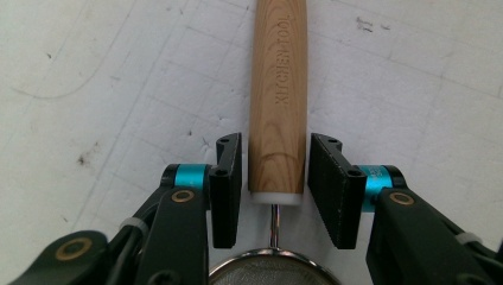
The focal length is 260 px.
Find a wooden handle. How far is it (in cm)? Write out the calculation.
Location: (278, 102)
Edges: (250, 96), (306, 96)
Apparent size = 306 - 250 = 56 px
Real size ≈ 2.2 cm
Depth = focal length × real size / apparent size = 260 × 2.2 / 56 = 10.2 cm
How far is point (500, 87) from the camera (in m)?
0.11
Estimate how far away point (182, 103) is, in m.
0.12
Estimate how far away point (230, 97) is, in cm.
12.0
